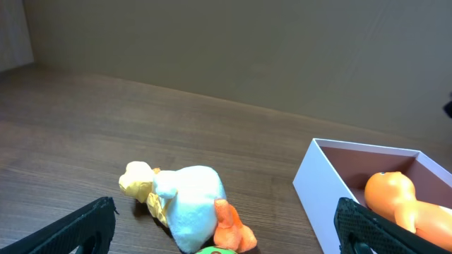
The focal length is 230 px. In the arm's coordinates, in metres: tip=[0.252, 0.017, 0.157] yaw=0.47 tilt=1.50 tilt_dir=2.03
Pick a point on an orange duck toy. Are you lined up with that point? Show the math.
Orange duck toy: at (424, 218)
Going straight down, the gripper lands: below the picture
Error right in the picture ~ 0.274 m
Error up in the picture ~ 0.123 m
Picture right, in the arm's axes = (cos(yaw), sin(yaw)) = (cos(0.47), sin(0.47)) = (0.892, 0.453)
Picture up, in the arm's axes = (-sin(yaw), cos(yaw)) = (-0.453, 0.892)
Move = error right * picture right + error up * picture up = 0.274 * (0.892, 0.453) + 0.123 * (-0.453, 0.892) = (0.189, 0.234) m
Target = tip + move = (0.252, 0.017) + (0.189, 0.234) = (0.441, 0.251) m
Distance to move = sqrt(0.189**2 + 0.234**2) = 0.301 m
Lined up (within 0.02 m)? 0.301 >= 0.02, so no
